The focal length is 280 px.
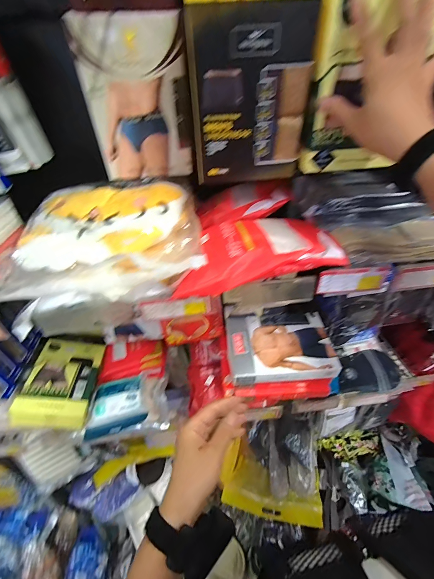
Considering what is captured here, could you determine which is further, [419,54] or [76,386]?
[76,386]

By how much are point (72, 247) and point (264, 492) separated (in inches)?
35.23

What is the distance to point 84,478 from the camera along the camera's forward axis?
895mm

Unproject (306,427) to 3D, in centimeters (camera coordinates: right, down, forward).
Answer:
(28.3, 43.2, 87.0)

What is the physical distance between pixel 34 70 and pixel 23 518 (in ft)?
4.144

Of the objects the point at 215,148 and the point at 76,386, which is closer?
the point at 215,148

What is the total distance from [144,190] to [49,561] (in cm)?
122.5

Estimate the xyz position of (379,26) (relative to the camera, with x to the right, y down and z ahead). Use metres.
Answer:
(0.160, -0.258, 0.272)

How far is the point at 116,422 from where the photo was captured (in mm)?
555

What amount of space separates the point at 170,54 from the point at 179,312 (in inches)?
12.90

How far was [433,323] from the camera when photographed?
2.170 feet

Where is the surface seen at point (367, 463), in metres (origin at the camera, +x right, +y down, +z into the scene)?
(0.501, 0.579, 0.925)

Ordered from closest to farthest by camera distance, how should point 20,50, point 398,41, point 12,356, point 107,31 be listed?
point 398,41 < point 107,31 < point 20,50 < point 12,356

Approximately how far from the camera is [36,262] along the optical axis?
36.6 cm

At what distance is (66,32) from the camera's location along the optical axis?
0.323m

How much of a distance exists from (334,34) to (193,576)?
1.922ft

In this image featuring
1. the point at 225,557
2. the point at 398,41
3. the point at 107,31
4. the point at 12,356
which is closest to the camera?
the point at 398,41

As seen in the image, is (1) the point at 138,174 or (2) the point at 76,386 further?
(2) the point at 76,386

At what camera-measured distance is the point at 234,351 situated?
0.538 m

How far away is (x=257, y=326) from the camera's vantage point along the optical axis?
0.573m

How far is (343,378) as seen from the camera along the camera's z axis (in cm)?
60.9

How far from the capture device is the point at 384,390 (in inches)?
23.06

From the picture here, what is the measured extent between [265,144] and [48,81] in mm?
411
